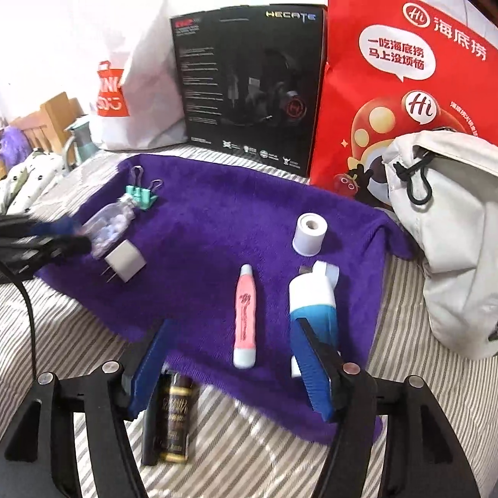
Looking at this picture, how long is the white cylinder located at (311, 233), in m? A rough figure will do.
It measures roughly 0.04 m.
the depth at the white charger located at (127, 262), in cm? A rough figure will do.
It's roughly 20 cm from the lens.
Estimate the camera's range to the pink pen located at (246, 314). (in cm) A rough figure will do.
Depth: 18 cm.
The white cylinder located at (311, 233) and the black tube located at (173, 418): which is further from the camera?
The white cylinder sits farther back.
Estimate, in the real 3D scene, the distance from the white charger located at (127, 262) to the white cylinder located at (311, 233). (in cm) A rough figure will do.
approx 17 cm
